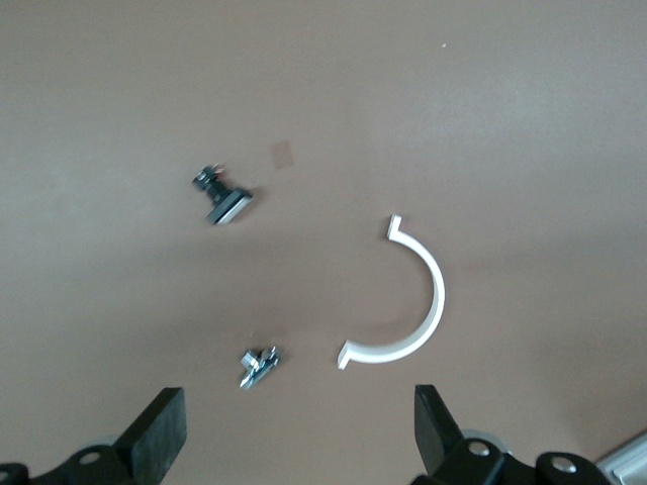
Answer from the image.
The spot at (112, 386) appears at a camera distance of 51.5 cm.
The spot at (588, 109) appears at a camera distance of 43.5 cm.
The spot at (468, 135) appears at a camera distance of 44.5 cm.
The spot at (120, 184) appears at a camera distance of 46.9 cm.
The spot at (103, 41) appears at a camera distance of 44.1 cm.
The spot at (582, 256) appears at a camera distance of 46.2 cm.
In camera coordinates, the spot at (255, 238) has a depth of 47.4 cm.
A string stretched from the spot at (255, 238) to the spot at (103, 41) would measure 28.1 cm.
